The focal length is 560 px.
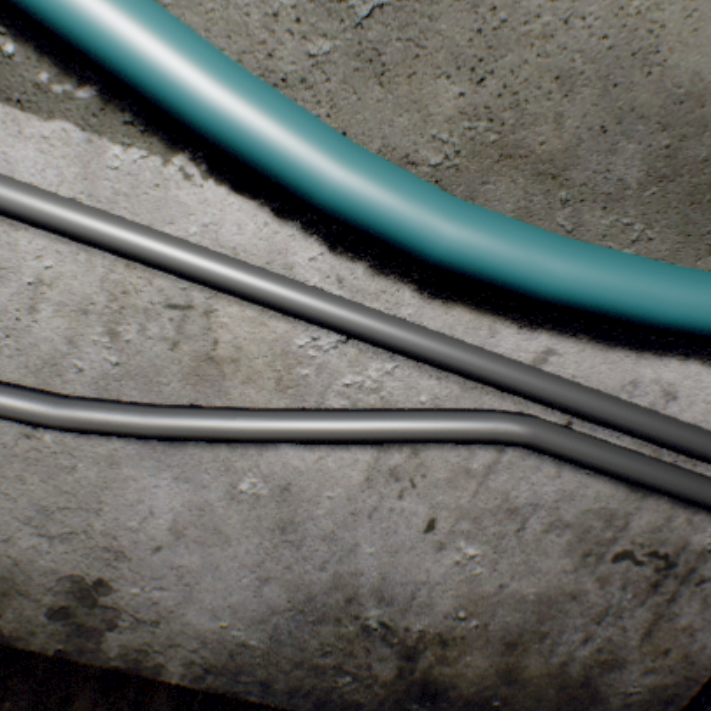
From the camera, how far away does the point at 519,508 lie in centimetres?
130

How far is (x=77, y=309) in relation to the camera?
1.08 m

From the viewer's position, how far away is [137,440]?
1.22 m

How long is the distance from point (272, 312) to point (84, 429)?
0.41m

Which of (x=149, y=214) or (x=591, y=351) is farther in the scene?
(x=591, y=351)

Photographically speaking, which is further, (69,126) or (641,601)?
(641,601)

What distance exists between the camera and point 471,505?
4.25 ft

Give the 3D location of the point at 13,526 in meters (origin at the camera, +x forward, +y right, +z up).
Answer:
(1.32, -0.76, -0.37)

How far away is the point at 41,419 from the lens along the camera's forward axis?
1058mm

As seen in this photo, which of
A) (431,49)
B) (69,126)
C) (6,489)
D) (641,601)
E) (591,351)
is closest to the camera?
(431,49)

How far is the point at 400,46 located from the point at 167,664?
5.03 feet

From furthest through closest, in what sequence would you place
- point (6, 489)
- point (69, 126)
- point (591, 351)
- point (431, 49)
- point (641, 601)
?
point (641, 601) → point (6, 489) → point (591, 351) → point (69, 126) → point (431, 49)

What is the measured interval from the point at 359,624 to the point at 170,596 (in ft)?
1.52

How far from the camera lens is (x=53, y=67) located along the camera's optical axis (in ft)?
2.90

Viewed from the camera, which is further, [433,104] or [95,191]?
[95,191]

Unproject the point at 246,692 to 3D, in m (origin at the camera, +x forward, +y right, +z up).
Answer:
(1.57, -0.28, -0.87)

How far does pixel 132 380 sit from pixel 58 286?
0.23m

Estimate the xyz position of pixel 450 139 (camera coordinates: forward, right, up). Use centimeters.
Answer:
(92, 16, 37)

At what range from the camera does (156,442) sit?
4.01 feet

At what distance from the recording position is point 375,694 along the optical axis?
62.0 inches

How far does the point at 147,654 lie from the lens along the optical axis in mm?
1504

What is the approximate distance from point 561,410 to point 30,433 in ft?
3.53

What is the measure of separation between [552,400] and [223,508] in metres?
0.75
